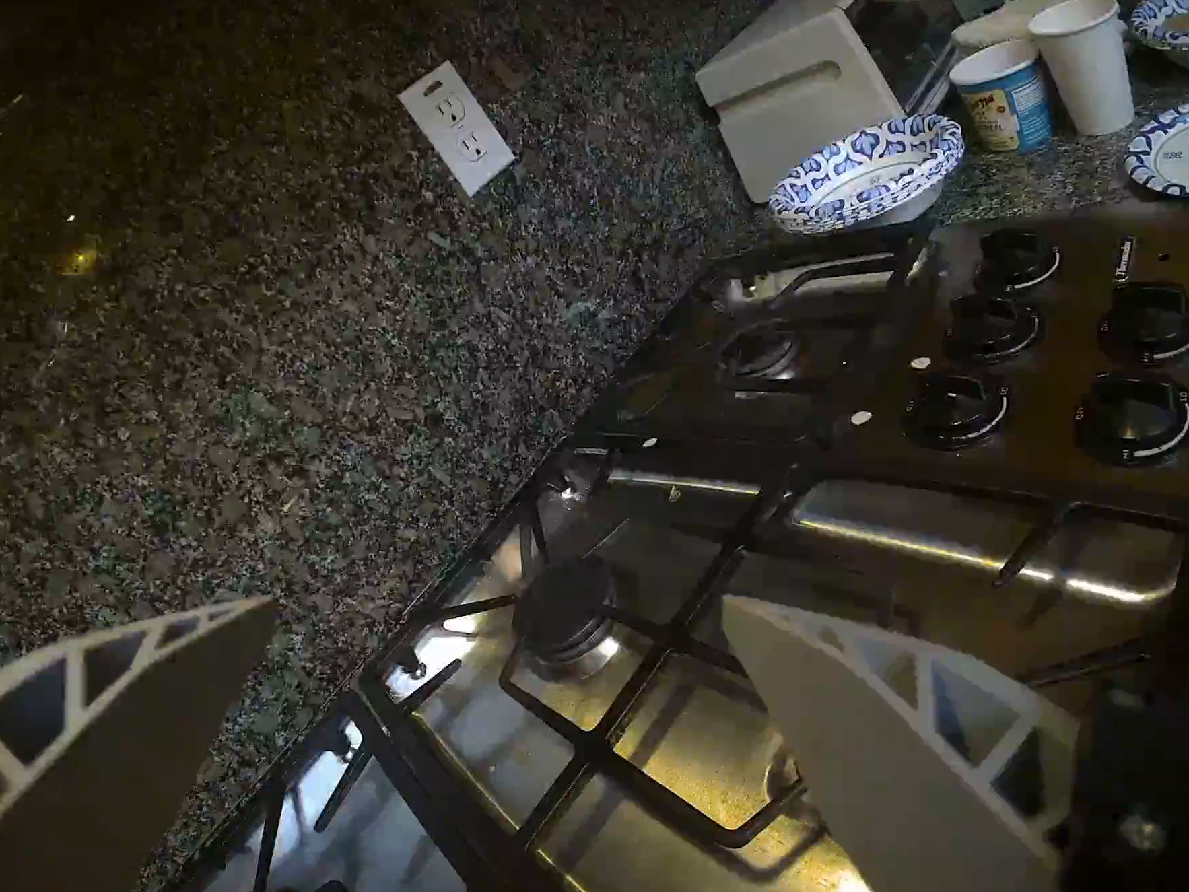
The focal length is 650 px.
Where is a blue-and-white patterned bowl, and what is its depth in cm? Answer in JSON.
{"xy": [907, 179], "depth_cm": 50.7}
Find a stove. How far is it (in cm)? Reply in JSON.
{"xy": [1002, 443], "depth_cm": 33.8}
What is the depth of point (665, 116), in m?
0.75
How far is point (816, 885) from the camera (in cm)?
25.7
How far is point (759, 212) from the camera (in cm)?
82.0
